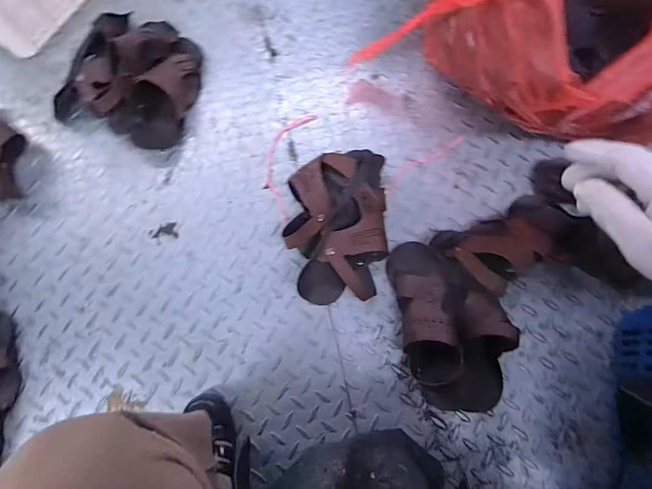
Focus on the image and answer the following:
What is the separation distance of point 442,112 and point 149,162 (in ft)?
1.881

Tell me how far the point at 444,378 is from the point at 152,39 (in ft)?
2.569

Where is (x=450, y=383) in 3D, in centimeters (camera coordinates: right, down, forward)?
(19.4, 21.6, 59.3)

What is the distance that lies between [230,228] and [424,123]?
426 millimetres

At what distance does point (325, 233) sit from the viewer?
0.637 meters

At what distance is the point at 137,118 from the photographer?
71.3 cm

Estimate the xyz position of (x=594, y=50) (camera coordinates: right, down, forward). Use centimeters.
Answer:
(40.7, -29.4, 57.8)

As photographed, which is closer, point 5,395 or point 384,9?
point 5,395

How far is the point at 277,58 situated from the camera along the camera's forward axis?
0.781m

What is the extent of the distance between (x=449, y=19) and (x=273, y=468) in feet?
2.728

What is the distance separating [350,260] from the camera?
64.5 centimetres

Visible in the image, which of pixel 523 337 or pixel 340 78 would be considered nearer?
pixel 523 337

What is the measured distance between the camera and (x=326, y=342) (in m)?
0.652

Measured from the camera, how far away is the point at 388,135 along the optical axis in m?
0.745

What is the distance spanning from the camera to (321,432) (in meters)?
0.618

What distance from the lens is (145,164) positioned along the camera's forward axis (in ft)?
2.365

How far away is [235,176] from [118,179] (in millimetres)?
218

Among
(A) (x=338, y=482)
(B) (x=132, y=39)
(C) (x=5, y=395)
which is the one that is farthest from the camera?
(B) (x=132, y=39)

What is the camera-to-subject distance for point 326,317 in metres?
0.659

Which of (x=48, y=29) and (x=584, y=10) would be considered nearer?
(x=584, y=10)

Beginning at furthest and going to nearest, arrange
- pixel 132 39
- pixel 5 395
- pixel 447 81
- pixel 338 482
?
pixel 447 81, pixel 132 39, pixel 5 395, pixel 338 482

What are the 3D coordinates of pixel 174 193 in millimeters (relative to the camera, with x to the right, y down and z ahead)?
(-284, -96, 713)

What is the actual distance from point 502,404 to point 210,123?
73.4 centimetres
